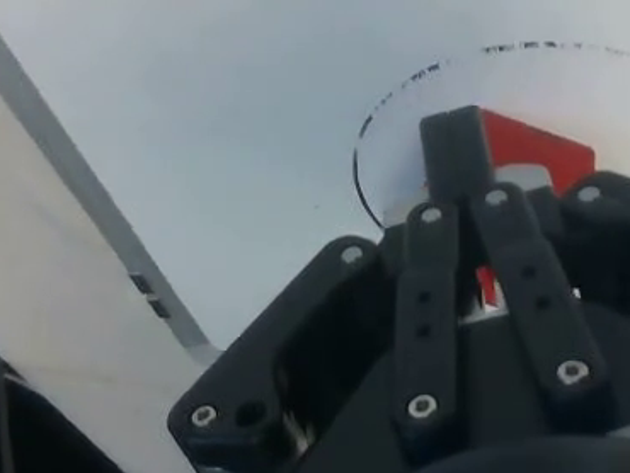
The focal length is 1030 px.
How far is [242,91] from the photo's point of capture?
401mm

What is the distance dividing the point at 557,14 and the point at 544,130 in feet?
0.182

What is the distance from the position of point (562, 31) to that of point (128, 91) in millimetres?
169

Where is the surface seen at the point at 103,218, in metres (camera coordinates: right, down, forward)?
(-0.099, -0.008, 0.490)

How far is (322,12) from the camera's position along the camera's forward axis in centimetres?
36.1

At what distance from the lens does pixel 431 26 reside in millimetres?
357

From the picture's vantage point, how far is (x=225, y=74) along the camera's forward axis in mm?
395

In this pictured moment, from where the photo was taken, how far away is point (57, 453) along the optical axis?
983mm

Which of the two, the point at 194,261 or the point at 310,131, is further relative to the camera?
the point at 194,261

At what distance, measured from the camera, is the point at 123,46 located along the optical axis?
15.55 inches

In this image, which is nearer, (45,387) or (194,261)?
(194,261)

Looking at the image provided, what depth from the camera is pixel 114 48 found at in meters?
0.397

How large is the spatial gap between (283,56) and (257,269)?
14.5cm

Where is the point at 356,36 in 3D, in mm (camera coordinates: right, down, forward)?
(15, -70, 367)

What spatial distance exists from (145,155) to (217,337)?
154 millimetres

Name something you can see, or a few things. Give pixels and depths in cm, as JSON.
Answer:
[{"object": "red cube", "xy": [537, 147], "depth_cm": 37.6}, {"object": "circle", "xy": [377, 121], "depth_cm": 40.0}]

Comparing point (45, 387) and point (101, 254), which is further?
point (45, 387)

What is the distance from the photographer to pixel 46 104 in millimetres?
432
